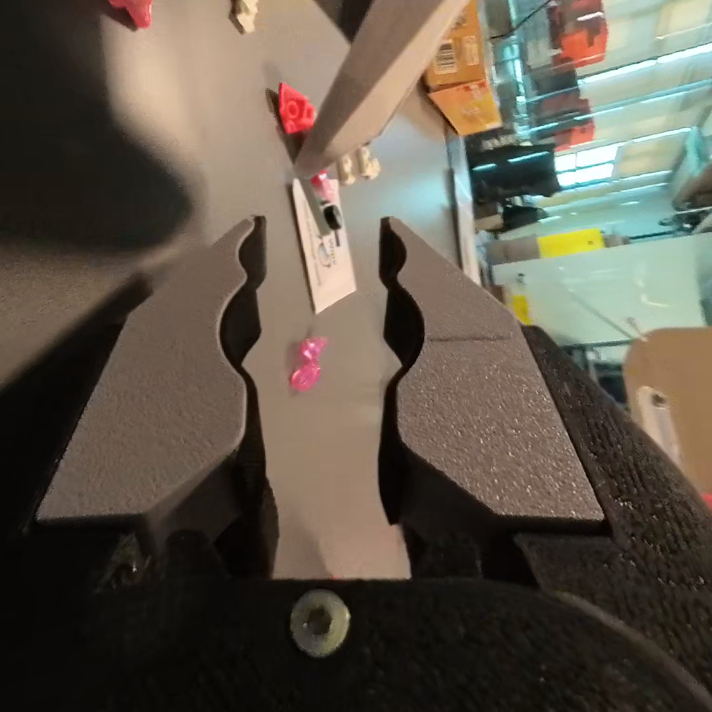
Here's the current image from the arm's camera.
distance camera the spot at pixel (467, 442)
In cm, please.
The depth is 7.7 cm.
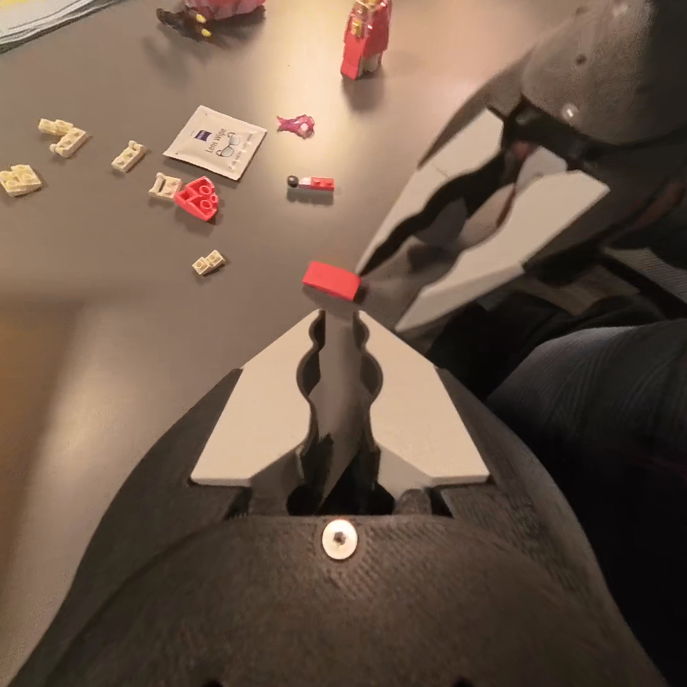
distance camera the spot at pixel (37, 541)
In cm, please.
The depth is 12.3 cm.
